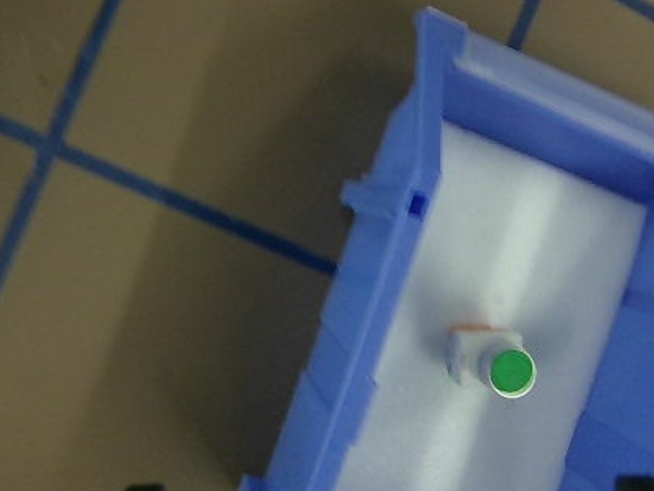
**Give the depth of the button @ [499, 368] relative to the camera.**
431 mm

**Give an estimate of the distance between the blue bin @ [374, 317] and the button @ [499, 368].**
131 mm

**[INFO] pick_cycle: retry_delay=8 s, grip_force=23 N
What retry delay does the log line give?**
The retry delay is 8 s.

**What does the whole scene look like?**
A blue plastic bin sits at an angle on the right side of the view, and its pale bottom holds a single small white item with a round green end. To the left is a brownish surface crossed by blue lines that make it look tiled. The lighting is rather dim, with a soft shadow beside the bin.

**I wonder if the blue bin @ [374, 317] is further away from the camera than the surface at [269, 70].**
no

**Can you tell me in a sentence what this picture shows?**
It shows a blue plastic bin with a pale lining, holding one small white item with a round green top.

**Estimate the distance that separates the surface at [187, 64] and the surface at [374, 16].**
119 mm

